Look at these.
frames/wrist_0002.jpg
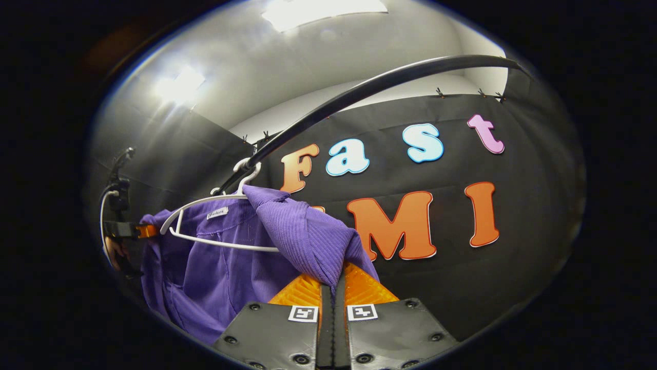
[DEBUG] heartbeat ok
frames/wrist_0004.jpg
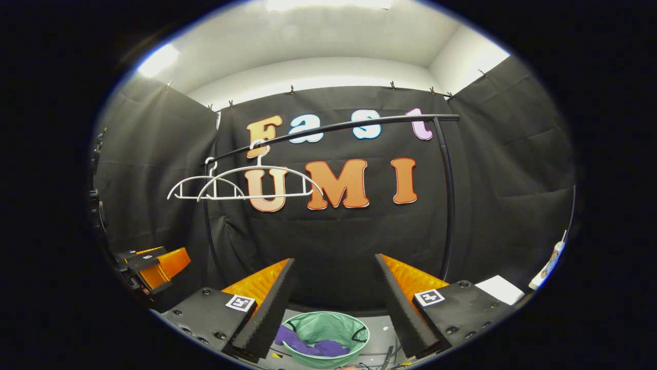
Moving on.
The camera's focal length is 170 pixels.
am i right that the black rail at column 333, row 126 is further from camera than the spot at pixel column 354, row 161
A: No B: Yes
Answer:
A
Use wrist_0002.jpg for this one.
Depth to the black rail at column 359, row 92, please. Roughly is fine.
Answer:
6 inches.
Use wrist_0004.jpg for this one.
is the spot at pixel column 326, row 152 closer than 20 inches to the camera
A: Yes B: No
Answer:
B
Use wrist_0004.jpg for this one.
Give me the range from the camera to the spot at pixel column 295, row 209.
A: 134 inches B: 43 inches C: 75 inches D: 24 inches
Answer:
B
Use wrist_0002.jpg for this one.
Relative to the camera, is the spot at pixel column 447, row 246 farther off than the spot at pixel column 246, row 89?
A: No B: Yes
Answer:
A
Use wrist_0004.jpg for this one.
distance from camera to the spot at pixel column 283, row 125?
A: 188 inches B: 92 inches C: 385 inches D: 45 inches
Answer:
D
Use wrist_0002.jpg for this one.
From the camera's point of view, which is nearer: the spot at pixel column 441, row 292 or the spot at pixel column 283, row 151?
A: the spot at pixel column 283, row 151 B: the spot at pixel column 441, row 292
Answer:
B
